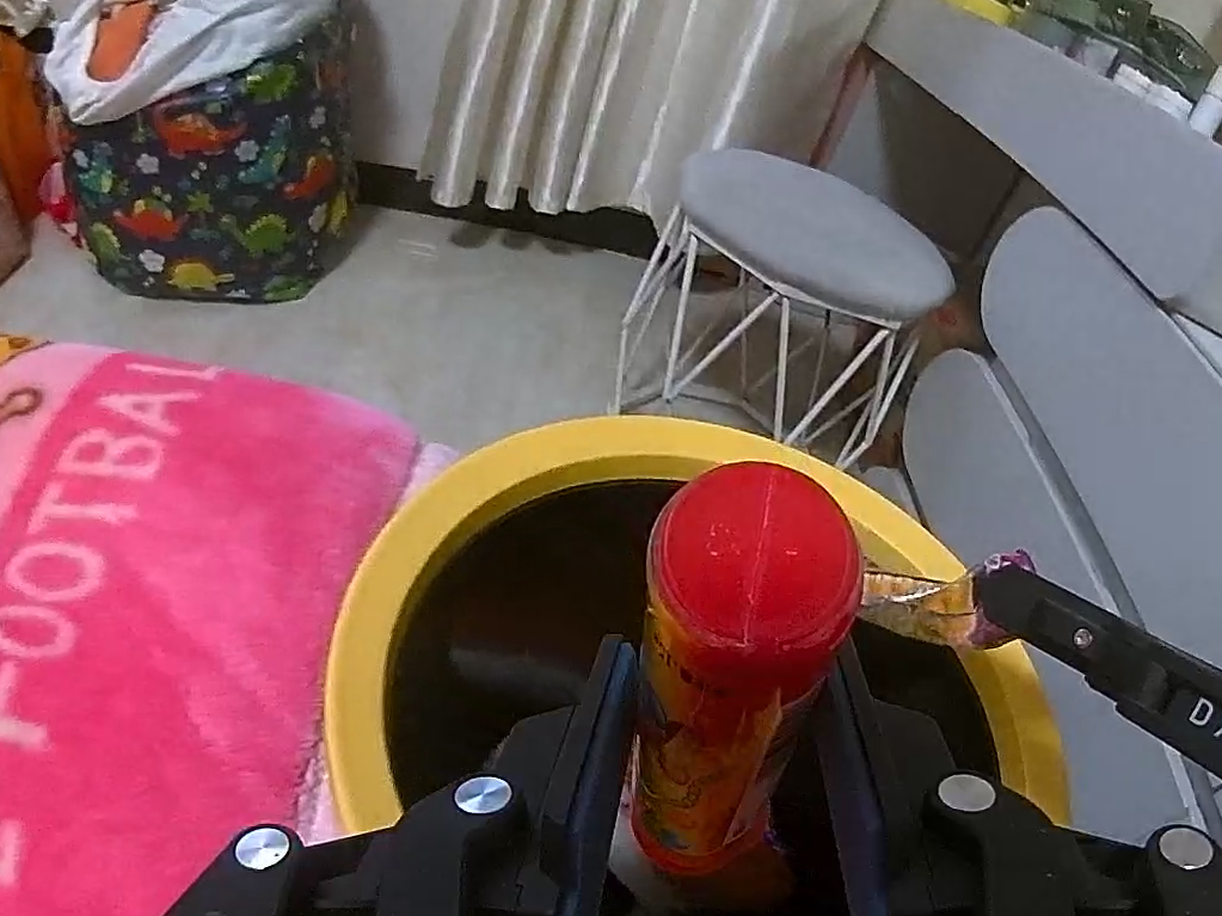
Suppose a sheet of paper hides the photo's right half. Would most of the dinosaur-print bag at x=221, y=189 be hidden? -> No.
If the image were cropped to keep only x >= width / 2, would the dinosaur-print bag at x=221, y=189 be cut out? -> Yes.
